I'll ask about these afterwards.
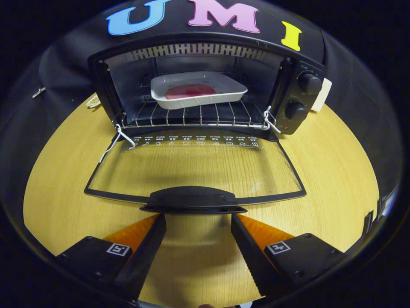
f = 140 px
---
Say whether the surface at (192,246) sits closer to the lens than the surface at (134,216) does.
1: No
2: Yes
2
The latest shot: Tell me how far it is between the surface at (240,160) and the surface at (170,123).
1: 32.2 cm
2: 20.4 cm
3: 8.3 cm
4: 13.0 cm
4
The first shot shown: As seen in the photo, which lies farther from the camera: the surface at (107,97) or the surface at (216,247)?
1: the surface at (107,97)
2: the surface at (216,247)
1
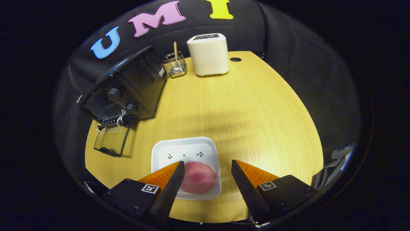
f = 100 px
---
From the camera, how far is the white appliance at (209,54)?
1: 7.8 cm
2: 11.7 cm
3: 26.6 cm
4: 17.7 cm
3
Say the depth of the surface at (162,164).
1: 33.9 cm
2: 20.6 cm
2
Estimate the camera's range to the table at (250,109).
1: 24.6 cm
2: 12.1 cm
1
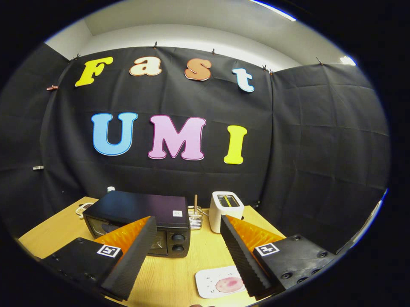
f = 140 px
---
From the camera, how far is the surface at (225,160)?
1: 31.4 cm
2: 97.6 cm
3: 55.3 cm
2
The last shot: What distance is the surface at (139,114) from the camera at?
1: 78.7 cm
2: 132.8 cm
1
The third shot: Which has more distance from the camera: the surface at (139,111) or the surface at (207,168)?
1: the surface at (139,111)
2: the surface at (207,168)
2
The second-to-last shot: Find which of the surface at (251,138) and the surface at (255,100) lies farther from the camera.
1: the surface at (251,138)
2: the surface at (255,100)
2
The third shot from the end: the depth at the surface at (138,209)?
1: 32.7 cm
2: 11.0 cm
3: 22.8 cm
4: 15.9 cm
4
